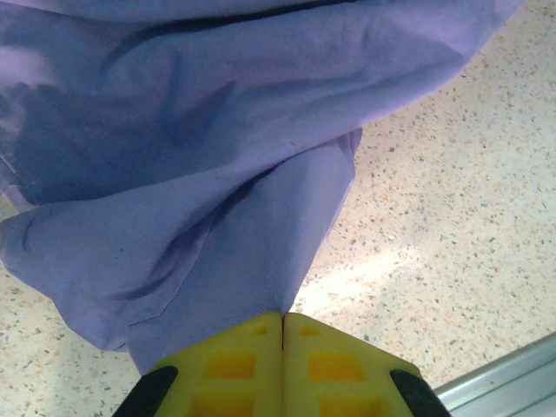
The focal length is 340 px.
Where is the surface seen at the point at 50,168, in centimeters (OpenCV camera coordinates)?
(-13.6, -2.3, 20.0)

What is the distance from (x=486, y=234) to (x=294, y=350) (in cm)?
24.6

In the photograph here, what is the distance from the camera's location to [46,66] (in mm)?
190

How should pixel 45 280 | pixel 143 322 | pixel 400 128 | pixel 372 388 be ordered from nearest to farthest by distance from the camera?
pixel 372 388, pixel 45 280, pixel 143 322, pixel 400 128

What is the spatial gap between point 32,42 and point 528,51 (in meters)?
0.33

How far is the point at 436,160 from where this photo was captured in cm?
24.6

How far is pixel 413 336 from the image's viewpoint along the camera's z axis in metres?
0.25

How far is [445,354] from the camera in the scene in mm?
261

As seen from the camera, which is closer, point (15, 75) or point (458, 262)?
point (15, 75)

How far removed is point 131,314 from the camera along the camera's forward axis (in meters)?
0.20

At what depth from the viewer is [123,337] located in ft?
0.65

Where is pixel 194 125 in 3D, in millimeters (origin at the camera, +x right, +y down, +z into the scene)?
(-51, -50, 207)

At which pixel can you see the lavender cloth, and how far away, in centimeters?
(200, 165), 19.9 centimeters

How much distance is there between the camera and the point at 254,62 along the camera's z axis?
0.640 feet

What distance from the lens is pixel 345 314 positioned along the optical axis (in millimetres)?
241

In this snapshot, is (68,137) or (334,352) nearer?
(334,352)

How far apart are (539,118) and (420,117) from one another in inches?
4.09

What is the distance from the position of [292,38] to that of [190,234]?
0.13 m
